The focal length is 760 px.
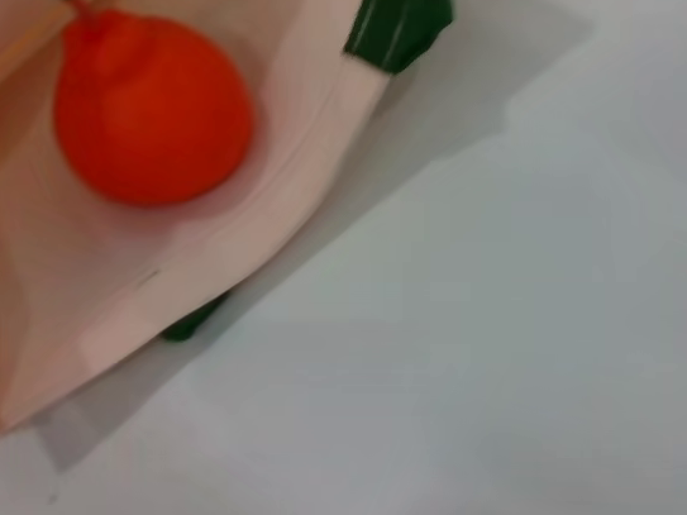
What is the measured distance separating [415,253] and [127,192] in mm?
129

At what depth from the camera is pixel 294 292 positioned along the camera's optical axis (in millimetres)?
320

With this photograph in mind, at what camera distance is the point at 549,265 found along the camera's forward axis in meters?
0.294

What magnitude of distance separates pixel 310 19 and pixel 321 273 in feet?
0.393

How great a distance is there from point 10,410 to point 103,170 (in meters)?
0.104

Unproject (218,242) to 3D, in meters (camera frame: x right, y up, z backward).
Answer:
(-0.054, 0.007, -0.334)

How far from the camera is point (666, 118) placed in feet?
1.028

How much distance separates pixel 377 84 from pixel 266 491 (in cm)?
16.7

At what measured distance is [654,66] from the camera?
328 mm

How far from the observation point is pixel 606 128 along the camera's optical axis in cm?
31.9

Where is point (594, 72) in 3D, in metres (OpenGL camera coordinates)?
(0.109, 0.081, -0.335)

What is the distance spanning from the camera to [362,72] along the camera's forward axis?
1.057 ft

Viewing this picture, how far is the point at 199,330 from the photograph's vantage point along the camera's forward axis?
0.324m

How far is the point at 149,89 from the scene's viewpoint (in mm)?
312

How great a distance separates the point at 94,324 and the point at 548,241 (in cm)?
18.6

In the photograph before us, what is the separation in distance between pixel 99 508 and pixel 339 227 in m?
0.146

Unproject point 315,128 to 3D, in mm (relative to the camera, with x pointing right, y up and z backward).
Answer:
(-12, 57, -339)

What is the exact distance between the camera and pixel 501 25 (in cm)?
36.4
